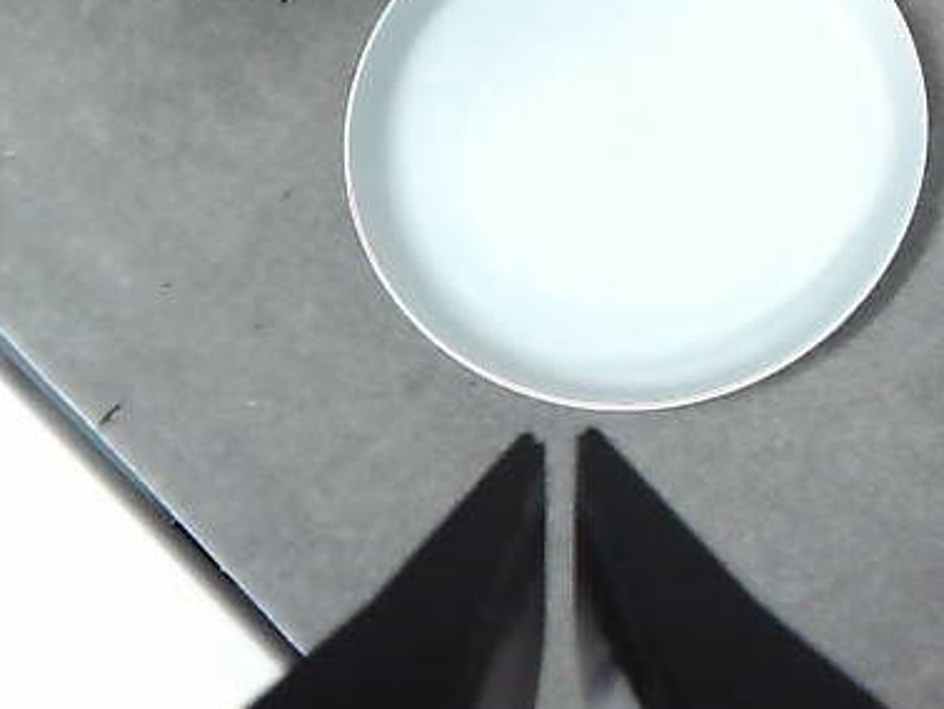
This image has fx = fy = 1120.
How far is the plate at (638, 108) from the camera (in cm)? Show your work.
Real size ~ 18.5 cm
Edges: (345, 138), (925, 138)
Size in pixels = 925 - 345 = 580 px
Distance from the camera = focal length * real size / size in pixels = 1120 * 18.5 / 580 = 35.7 cm
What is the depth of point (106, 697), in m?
0.343
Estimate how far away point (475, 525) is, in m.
0.099
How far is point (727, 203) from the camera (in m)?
0.359
